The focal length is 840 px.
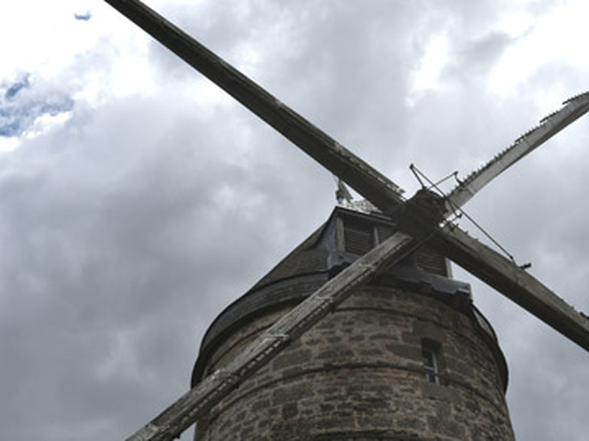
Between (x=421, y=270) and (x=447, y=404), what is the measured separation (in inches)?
92.2

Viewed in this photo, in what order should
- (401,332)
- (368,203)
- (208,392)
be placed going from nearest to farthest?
(208,392) < (401,332) < (368,203)

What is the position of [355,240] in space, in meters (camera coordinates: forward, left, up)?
(14.10, -1.04, -0.35)

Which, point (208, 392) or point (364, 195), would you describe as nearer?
point (208, 392)

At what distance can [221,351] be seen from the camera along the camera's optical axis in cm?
1410

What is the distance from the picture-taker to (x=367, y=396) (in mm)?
11795

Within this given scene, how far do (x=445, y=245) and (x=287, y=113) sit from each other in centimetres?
341

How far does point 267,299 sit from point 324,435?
2923 millimetres

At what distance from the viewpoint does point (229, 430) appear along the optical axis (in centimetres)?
1248

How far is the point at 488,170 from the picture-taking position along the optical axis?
50.0 feet

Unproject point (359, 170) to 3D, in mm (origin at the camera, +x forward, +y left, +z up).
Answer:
(13732, -1063, 815)

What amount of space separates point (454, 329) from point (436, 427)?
6.70 ft

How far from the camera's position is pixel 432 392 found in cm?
1213

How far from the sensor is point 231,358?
13.7 metres

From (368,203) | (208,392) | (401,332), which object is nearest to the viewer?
(208,392)

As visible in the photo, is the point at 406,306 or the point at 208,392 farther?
the point at 406,306

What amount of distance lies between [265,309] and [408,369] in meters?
2.68

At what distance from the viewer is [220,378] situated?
10.8 metres

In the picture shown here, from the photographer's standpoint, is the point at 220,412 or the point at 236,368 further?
the point at 220,412

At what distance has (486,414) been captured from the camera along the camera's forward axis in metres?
12.6

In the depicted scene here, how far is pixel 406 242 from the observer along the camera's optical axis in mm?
13330

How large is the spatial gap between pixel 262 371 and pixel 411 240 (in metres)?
3.18

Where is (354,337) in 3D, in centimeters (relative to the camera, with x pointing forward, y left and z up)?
(1248, -90, -175)
